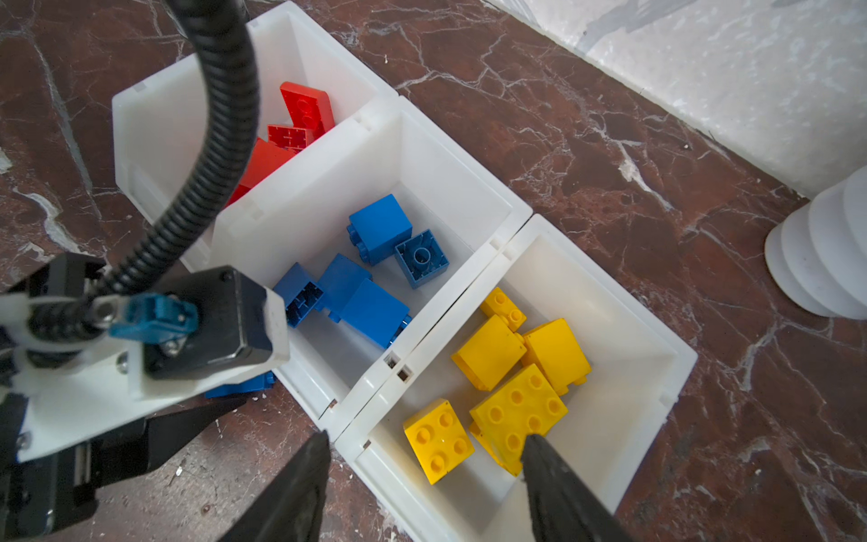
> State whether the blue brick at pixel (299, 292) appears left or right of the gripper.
left
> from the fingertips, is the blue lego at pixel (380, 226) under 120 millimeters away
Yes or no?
no
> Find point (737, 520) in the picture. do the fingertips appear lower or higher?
higher
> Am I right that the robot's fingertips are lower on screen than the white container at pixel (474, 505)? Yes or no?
no
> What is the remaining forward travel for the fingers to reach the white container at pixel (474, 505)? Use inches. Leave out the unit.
2.3
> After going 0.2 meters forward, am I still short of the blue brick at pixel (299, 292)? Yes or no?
no
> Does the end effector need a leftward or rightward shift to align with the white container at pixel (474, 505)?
right
